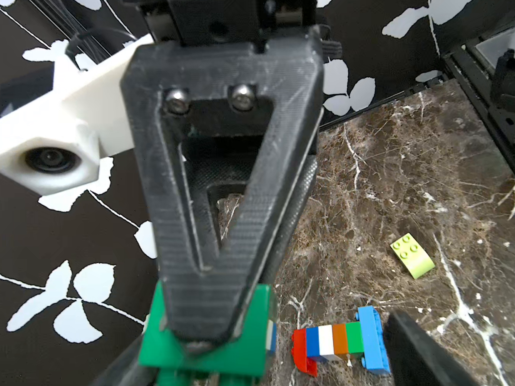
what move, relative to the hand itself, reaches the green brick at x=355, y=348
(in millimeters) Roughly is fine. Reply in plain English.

Roughly 94mm right, 230mm down and 129mm forward.

